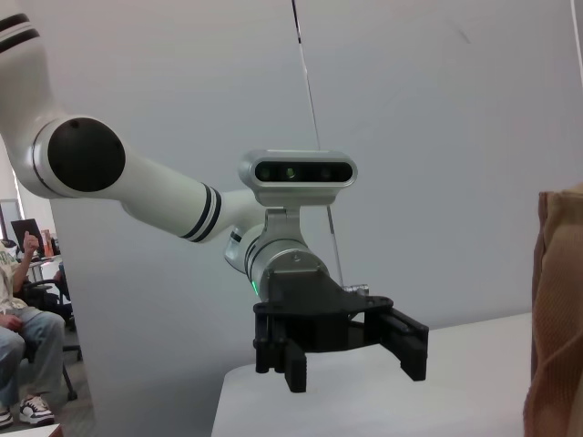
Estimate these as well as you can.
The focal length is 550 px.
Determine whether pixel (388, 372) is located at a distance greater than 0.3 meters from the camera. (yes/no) yes
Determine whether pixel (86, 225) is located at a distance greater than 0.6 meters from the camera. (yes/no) yes
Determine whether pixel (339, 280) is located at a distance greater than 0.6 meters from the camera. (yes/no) yes
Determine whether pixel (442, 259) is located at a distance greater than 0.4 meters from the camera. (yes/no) yes
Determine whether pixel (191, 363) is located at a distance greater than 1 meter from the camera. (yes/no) no
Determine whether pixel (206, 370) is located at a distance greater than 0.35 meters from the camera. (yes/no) yes
